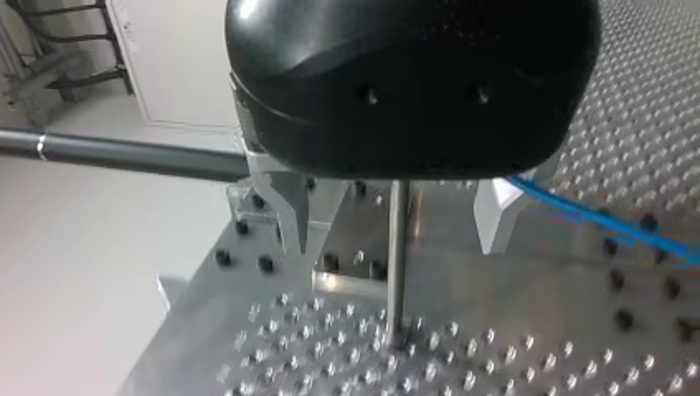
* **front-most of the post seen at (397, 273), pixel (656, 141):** The post seen at (397, 273)
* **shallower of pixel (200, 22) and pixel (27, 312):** Pixel (27, 312)
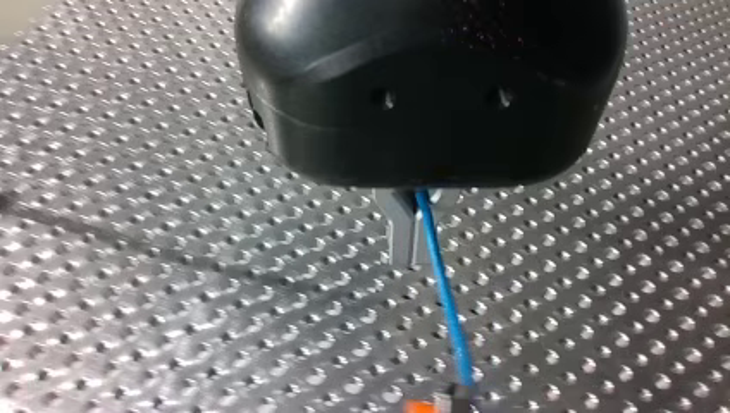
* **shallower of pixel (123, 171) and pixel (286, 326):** Pixel (286, 326)
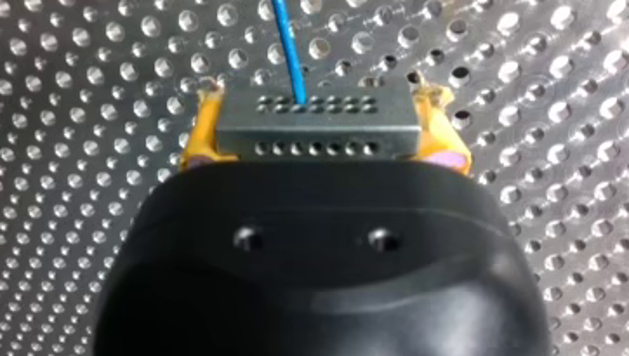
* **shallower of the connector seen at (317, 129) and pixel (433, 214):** Pixel (433, 214)
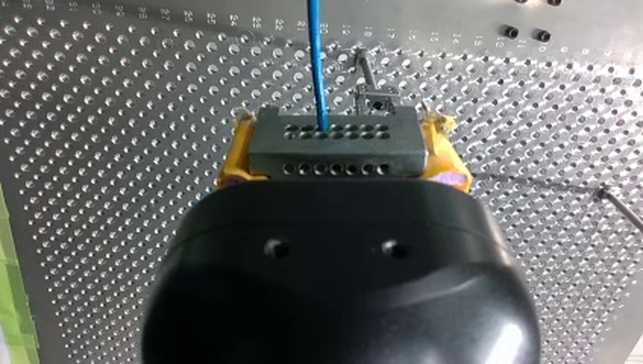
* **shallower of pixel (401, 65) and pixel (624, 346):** Pixel (401, 65)
